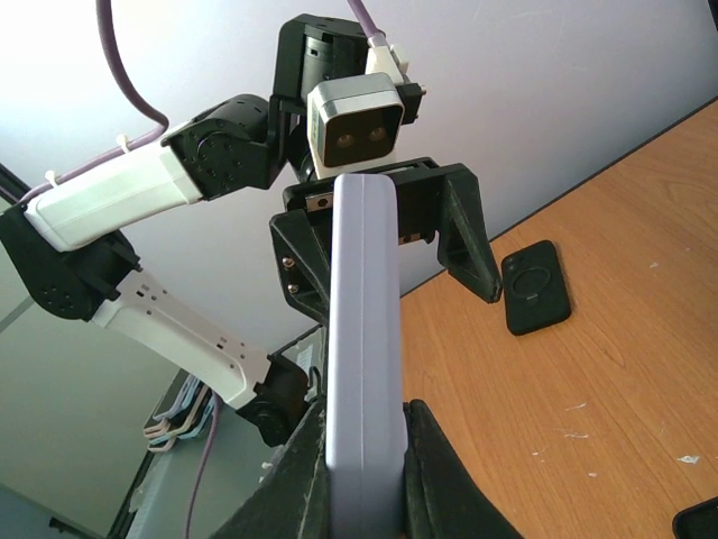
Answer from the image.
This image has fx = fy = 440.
* **the spot at pixel (285, 106) compared to the spot at pixel (614, 118), nearer:** the spot at pixel (285, 106)
* **more distant of the spot at pixel (377, 492) / the spot at pixel (530, 319):** the spot at pixel (530, 319)
* **far object the spot at pixel (51, 519) vs the spot at pixel (554, 131):** the spot at pixel (51, 519)
* **the spot at pixel (485, 430) depth:** 18.3 inches
* **the spot at pixel (377, 492) → the spot at pixel (51, 519) length:** 71.0 inches
* **range the spot at pixel (614, 118) to the spot at pixel (554, 131):** 3.7 inches
